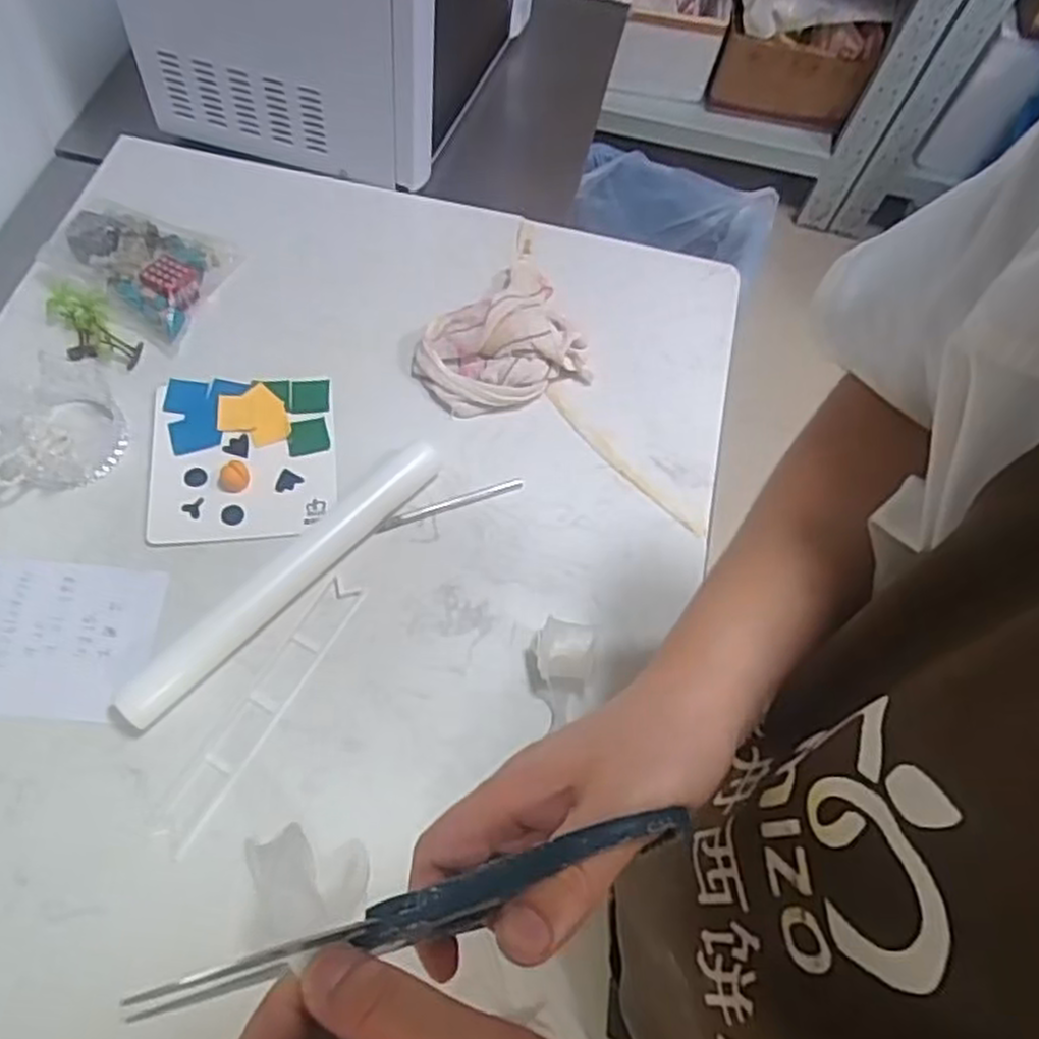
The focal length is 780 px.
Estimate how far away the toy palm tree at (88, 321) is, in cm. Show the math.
Edges: (57, 282), (131, 370)
Actual size: about 11.2 cm
Size in pixels = sqrt((131 - 57)^2 + (370 - 282)^2) = 115 px
Distance from the camera = focal length * actual size / size in pixels = 780 * 11.2 / 115 = 76.0 cm
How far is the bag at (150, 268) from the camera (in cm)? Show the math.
Edges: (65, 223), (206, 301)
Actual size: about 16.3 cm
Size in pixels = sqrt((206 - 65)^2 + (301 - 223)^2) = 161 px
Distance from the camera = focal length * actual size / size in pixels = 780 * 16.3 / 161 = 79.0 cm
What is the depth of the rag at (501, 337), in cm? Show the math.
Edges: (423, 386), (552, 289)
Actual size: about 15.7 cm
Size in pixels = sqrt((552 - 423)^2 + (386 - 289)^2) = 161 px
Distance from the camera = focal length * actual size / size in pixels = 780 * 15.7 / 161 = 76.1 cm
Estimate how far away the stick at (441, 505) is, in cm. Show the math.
Edges: (379, 527), (522, 482)
Actual size: about 13.5 cm
Size in pixels = sqrt((522 - 379)^2 + (527 - 482)^2) = 150 px
Distance from the camera = focal length * actual size / size in pixels = 780 * 13.5 / 150 = 70.2 cm
